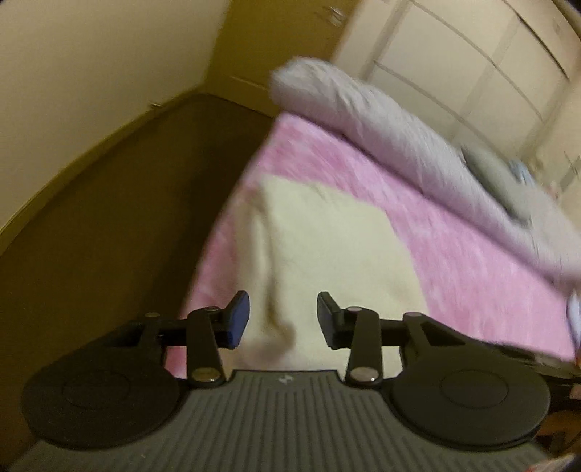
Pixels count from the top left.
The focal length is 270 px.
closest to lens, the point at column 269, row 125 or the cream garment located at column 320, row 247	The cream garment located at column 320, row 247.
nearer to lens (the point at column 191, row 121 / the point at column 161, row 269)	The point at column 161, row 269.
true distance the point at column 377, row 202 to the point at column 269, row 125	154.8 centimetres.
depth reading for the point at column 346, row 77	91.6 centimetres.
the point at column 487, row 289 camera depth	55.4 centimetres.
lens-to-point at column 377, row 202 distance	56.9 centimetres.
